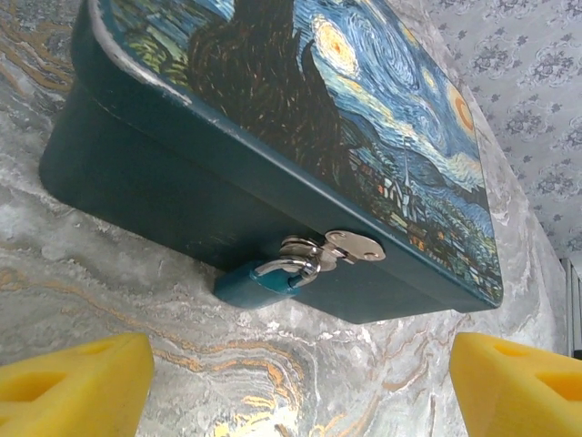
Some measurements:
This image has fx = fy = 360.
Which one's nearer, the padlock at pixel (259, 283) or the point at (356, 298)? the padlock at pixel (259, 283)
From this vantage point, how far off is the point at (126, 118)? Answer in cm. 7.4 centimetres
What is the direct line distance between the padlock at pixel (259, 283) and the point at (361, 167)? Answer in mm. 56 millimetres
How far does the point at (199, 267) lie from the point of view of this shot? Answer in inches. 5.7 inches
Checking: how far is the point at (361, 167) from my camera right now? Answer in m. 0.106 metres
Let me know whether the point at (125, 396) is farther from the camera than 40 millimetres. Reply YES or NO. YES
